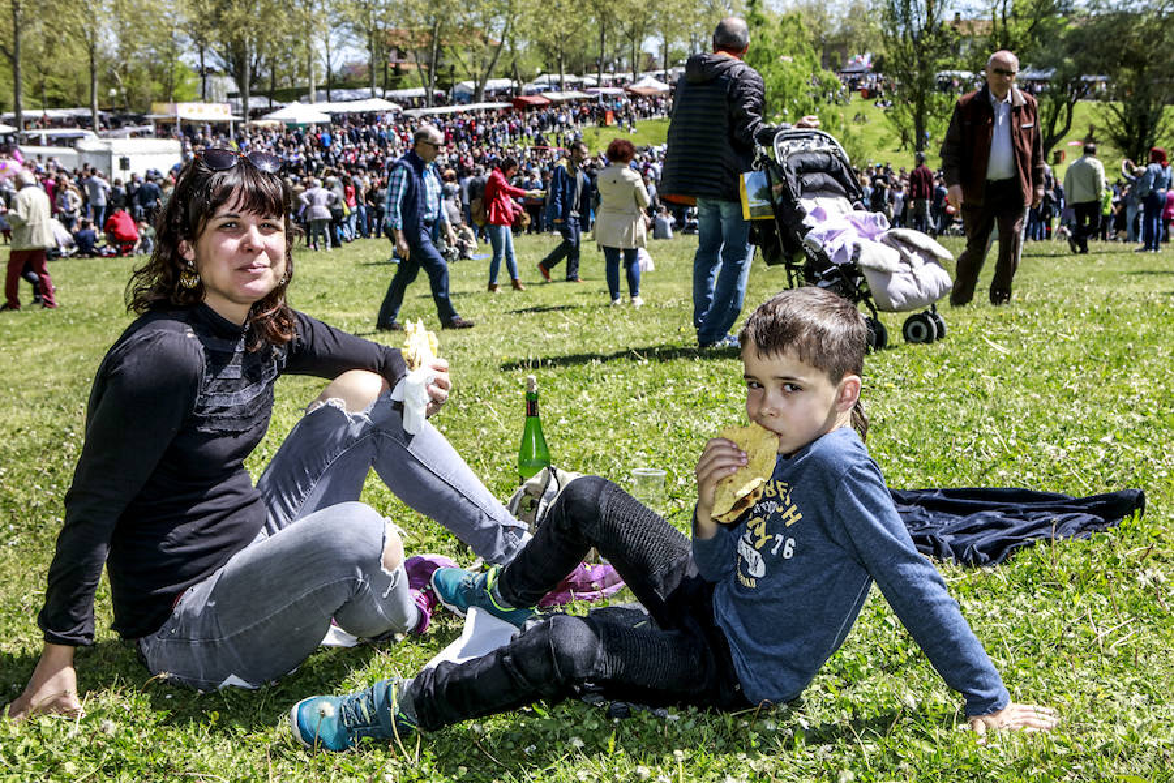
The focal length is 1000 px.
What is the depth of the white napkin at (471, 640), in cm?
354.9
